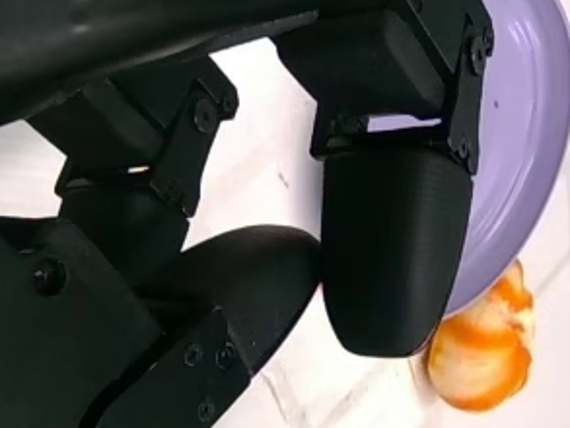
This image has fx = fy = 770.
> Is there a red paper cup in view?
Nope.
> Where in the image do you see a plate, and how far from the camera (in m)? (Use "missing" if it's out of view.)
(518, 144), 0.461m
